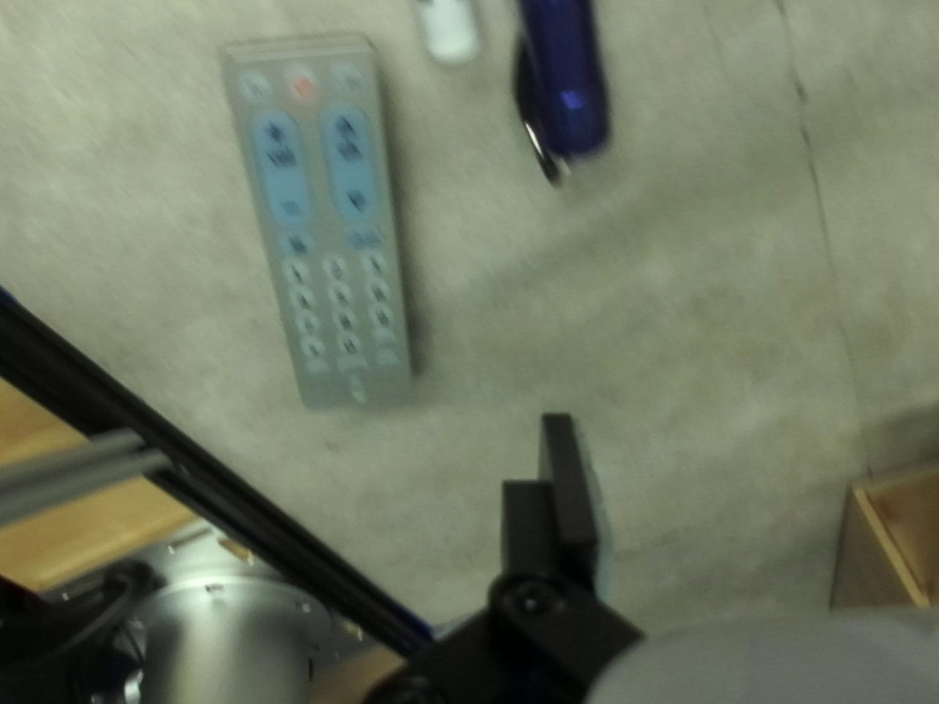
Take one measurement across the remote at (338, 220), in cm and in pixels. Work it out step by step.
Physical span ≈ 4.9 cm
Edges: (260, 231), (395, 213)
Span in pixels = √((395 - 260)² + (231 - 213)²) = 136 px
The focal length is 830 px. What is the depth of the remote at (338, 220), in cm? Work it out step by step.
Distance = focal length × physical span / span in pixels = 830 × 4.9 / 136 = 29.9 cm
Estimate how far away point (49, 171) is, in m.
0.291
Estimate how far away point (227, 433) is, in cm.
40.3
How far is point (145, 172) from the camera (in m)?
0.298
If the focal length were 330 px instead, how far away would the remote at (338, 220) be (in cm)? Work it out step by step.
Distance = focal length × physical span / span in pixels = 330 × 4.9 / 136 = 11.9 cm
